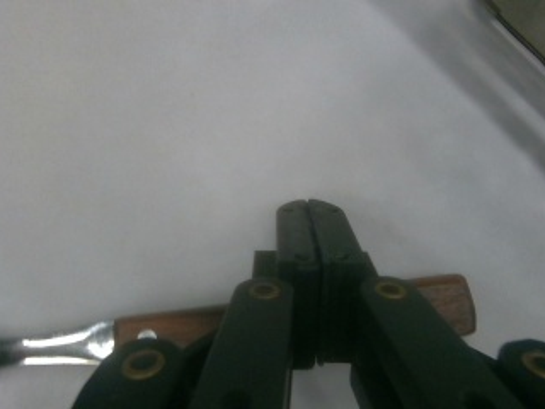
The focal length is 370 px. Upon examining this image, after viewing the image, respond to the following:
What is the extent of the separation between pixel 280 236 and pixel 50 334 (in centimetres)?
8.4

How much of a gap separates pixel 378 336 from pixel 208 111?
0.293 ft

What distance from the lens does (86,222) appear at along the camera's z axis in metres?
0.119

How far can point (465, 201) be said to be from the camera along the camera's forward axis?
4.36 inches

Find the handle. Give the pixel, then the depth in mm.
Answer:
(447, 302), 89 mm

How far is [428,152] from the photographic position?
114 millimetres

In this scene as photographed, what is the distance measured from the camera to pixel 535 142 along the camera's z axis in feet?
0.367

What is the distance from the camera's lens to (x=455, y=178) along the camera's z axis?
11.2 cm

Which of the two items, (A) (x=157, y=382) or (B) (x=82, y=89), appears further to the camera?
(B) (x=82, y=89)

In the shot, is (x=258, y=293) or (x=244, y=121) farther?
(x=244, y=121)

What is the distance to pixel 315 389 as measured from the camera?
104 millimetres

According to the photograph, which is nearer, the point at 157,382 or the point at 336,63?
the point at 157,382

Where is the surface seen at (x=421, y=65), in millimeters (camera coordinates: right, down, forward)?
(48, -45, 119)

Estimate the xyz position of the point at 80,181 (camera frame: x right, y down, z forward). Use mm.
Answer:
(-63, -8, 122)

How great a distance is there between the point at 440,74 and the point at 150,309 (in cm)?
11.7

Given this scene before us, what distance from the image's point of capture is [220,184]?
0.387 ft

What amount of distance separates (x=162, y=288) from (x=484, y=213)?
0.327 ft

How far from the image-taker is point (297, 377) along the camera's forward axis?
0.106 meters
